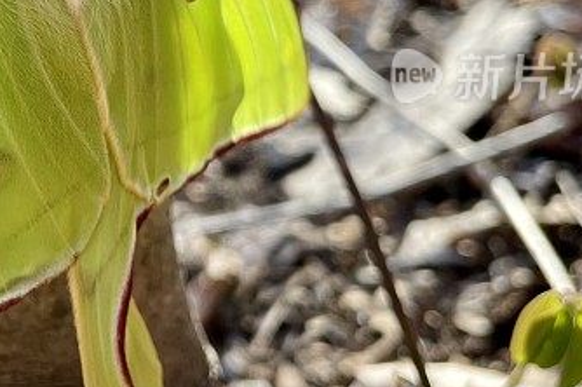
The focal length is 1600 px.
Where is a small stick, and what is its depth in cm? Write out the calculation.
Location: (387, 182)
Edge pixels: (185, 230), (575, 119)
Apparent span = √((575 - 185)² + (230 - 119)²) = 405 px
Actual span ≈ 10.7 cm
Distance from the camera = focal length · actual span / apparent span = 1600 · 10.7 / 405 = 42.3 cm
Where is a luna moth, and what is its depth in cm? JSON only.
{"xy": [4, 129], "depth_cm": 23.4}
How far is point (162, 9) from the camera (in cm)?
25.1
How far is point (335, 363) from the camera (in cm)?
38.3
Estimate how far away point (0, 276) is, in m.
0.236
